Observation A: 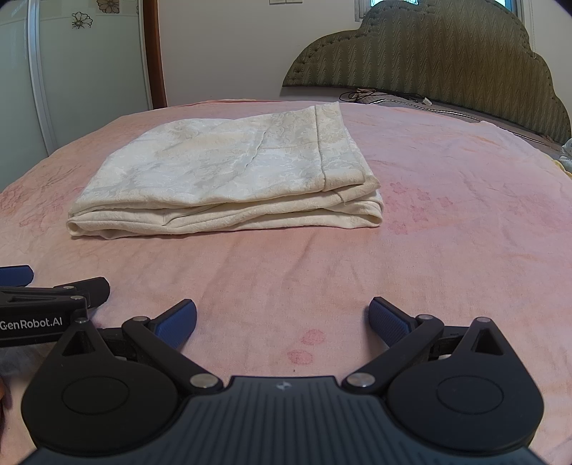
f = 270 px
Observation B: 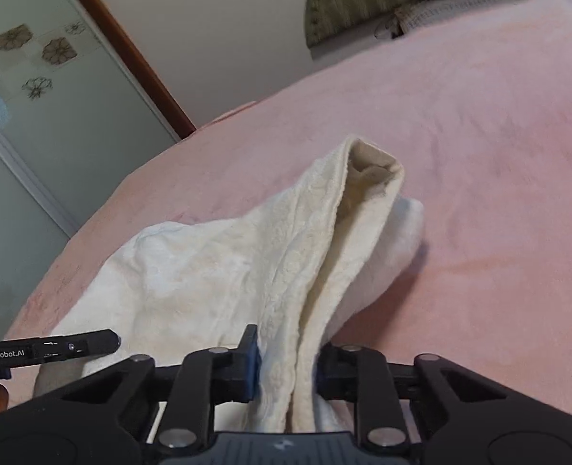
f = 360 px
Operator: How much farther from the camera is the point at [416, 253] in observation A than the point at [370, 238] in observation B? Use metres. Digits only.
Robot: 0.049
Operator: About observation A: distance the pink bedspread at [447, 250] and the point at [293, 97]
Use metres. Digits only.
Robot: 1.388
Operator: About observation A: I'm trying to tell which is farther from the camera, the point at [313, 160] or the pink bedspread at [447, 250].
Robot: point at [313, 160]
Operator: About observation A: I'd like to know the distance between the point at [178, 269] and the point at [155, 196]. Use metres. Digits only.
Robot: 0.062
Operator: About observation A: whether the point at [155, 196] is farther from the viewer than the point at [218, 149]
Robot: nope
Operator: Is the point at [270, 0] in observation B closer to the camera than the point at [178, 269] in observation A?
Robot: nope
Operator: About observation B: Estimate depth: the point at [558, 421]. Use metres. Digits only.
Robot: 0.049
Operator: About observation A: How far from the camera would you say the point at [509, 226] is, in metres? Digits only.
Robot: 0.206
